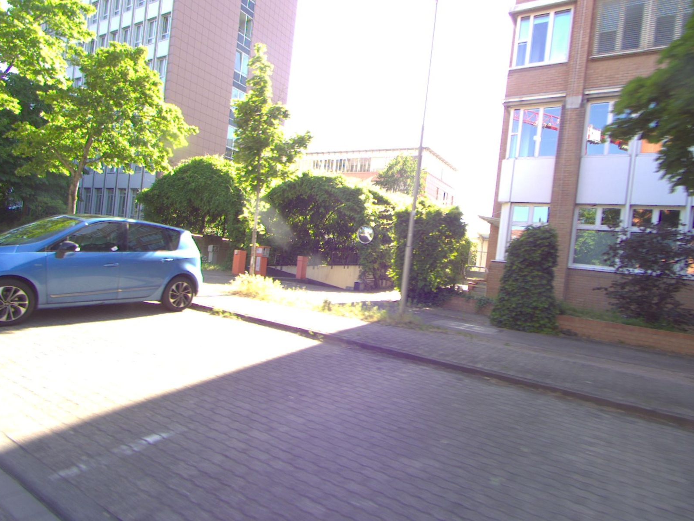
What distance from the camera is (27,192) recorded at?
93.3ft

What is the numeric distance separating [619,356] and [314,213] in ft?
64.2

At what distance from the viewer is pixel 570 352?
7736 mm

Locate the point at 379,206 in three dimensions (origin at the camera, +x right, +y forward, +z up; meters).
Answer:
(1.56, 20.62, 2.48)

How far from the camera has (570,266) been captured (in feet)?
48.7

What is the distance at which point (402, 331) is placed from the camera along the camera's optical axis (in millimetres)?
8016

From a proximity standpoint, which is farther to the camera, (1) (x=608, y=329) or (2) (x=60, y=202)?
(2) (x=60, y=202)

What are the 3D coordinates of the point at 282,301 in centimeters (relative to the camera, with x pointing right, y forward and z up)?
(-159, 1070, -97)

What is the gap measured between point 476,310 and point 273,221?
1554cm

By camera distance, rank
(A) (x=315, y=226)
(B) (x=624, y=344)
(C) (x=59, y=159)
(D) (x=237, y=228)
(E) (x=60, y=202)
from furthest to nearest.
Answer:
(E) (x=60, y=202) → (A) (x=315, y=226) → (D) (x=237, y=228) → (C) (x=59, y=159) → (B) (x=624, y=344)

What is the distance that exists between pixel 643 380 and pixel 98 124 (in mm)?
15929

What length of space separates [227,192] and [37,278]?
18131 mm

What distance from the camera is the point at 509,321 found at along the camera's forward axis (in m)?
10.2

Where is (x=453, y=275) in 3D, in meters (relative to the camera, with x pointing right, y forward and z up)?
(3.59, 14.28, -0.47)

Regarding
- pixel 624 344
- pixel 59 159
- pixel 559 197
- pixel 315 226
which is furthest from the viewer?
pixel 315 226

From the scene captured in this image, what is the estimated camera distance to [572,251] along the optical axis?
14830mm

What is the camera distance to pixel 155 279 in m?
7.83

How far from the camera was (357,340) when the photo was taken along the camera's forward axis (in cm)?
681

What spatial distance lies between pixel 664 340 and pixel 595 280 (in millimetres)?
5178

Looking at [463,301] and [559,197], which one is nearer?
[463,301]

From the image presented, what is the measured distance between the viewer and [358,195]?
2001cm

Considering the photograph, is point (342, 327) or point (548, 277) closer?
point (342, 327)

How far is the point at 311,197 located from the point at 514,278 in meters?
15.6
